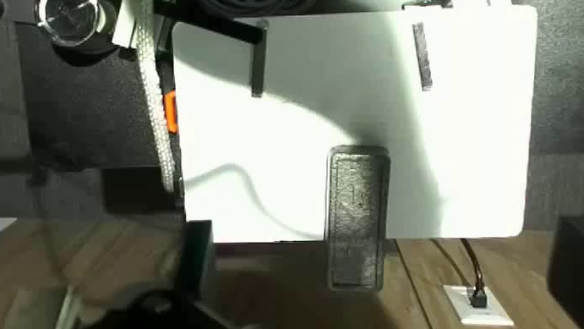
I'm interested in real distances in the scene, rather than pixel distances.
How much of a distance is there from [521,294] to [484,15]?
793 mm

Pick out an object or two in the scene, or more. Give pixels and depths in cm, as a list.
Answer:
- flat white tray (281, 134): 54.8 cm
- dark grey rectangular block (357, 219): 55.9 cm

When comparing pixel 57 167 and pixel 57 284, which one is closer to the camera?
pixel 57 167

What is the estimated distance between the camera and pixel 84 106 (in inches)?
23.70

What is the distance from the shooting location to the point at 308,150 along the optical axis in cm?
54.9

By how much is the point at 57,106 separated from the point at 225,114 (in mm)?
181

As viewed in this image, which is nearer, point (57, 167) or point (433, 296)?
point (57, 167)

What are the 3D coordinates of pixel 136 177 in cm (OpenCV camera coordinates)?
(-38.7, 3.2, 153.0)

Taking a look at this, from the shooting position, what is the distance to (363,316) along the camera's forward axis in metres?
1.071

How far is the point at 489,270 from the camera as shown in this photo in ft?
4.259

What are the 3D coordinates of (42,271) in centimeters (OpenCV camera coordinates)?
(-50.9, 21.8, 124.8)

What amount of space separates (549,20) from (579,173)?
1067mm

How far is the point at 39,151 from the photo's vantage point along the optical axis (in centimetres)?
61.2

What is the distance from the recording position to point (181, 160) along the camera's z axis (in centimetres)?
55.7

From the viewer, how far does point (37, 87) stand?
0.601 meters

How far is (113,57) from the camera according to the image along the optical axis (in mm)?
591

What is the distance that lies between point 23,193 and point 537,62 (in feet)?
4.355
